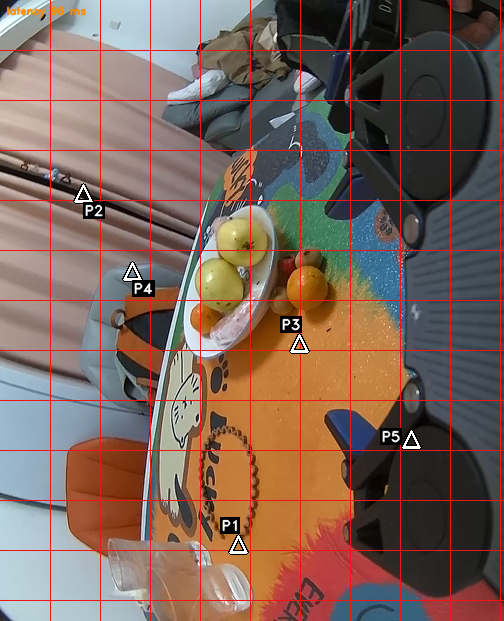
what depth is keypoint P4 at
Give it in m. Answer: 0.85 meters
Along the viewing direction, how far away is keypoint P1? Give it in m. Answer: 0.25 meters
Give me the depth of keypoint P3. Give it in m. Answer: 0.28 meters
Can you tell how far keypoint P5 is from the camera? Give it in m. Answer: 0.06 meters
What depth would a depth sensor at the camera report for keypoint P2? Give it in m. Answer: 1.35 meters
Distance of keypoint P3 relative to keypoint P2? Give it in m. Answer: 1.68 meters
